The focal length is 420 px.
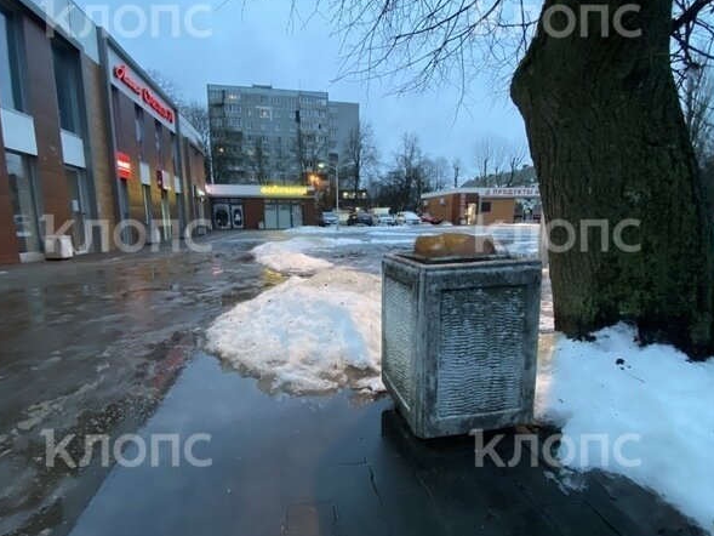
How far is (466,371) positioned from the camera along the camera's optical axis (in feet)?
8.24

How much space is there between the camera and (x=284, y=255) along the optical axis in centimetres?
1308

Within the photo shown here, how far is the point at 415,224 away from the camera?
4839cm

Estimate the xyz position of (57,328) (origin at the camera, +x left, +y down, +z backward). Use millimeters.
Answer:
(3890, 779, -5289)

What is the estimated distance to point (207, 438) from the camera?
2.65m

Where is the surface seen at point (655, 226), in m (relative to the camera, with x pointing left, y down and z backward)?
(-2.05, -0.29, -2.99)

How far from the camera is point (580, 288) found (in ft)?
10.8

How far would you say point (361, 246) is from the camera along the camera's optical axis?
1879 centimetres

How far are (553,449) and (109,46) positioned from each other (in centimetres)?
2268

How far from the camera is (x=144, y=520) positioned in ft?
6.24

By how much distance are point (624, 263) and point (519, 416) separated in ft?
4.47

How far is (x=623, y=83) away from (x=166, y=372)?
14.0 ft

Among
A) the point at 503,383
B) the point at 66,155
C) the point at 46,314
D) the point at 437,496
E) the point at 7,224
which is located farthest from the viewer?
the point at 66,155

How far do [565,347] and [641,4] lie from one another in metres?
2.40

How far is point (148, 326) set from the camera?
537 cm

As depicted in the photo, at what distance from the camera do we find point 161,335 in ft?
16.3

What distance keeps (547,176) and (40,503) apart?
3910 millimetres

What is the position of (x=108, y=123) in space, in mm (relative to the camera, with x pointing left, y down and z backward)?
(10829, -6298, -17973)

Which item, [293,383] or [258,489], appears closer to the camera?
[258,489]

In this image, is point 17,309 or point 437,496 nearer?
point 437,496

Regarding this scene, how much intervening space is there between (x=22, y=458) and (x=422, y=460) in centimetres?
236

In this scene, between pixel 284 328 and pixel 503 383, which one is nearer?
pixel 503 383

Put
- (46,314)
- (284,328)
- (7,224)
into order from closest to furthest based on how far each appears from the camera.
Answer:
1. (284,328)
2. (46,314)
3. (7,224)
